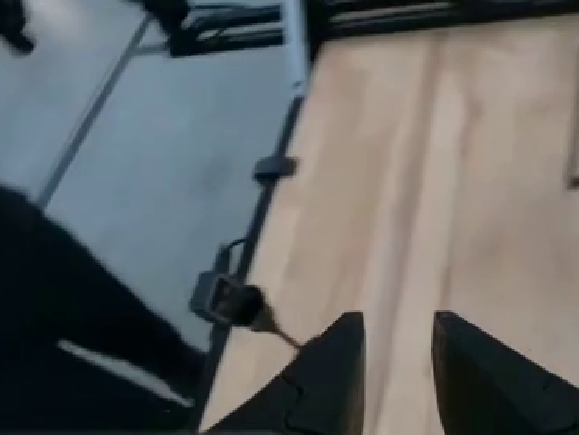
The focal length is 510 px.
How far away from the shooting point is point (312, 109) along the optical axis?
69.9cm

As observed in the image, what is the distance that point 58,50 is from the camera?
3048mm

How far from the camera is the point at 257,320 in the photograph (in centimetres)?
36.5

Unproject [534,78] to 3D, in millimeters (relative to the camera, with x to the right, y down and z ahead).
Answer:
(293, -166, 577)

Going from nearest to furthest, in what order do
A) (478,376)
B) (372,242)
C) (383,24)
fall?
1. (478,376)
2. (372,242)
3. (383,24)

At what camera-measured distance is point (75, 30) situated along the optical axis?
3.111m

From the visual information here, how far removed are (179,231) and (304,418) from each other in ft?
6.198

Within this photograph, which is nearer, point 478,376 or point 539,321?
point 478,376

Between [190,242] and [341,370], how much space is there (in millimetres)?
1818

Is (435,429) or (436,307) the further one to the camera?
(436,307)

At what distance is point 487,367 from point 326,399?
0.027 m

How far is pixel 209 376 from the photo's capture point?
54.4 cm

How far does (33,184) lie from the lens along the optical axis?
2.401 m

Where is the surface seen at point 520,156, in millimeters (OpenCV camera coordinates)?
(254, -67, 530)

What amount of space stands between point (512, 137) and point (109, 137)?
216.3 cm

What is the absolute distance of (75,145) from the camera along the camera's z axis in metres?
2.485

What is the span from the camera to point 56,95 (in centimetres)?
277.6

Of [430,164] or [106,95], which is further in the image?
[106,95]

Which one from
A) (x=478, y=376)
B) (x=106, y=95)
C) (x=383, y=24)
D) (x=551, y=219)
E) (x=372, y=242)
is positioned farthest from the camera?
(x=106, y=95)

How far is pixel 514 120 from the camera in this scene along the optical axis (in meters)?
0.557

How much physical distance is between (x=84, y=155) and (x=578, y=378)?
7.759ft

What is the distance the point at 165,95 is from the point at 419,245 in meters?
2.116

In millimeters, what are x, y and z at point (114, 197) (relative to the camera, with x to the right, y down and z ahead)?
(-710, -79, 2160)
